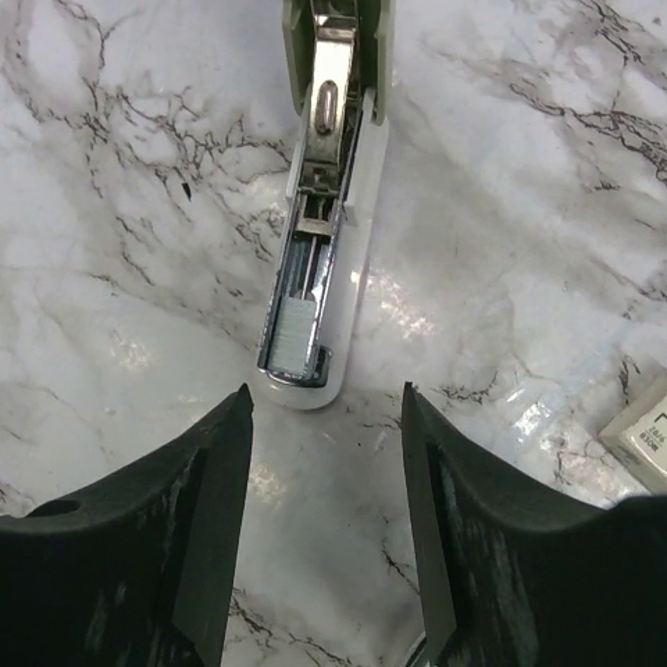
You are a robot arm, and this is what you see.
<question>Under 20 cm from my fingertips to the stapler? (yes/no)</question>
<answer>Yes</answer>
